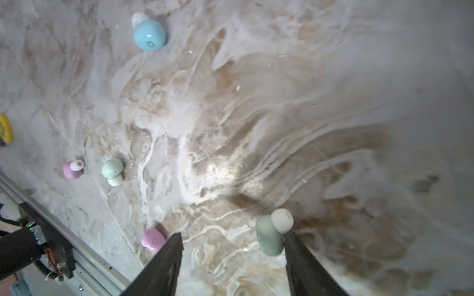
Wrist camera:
Which way in the image, up or down, should the robot move the pink case at x=153, y=239 to put it at the light blue earbud?
Up
From this view, does the light blue earbud appear narrower than 4.4 cm? Answer yes or no.
Yes
which way should the pink case at x=153, y=239 move sideways to be horizontally centered in the image? one word please.
Right
In which direction, left or right, would the light blue earbud need to slide to be horizontally centred in this wrist-camera image?
Right
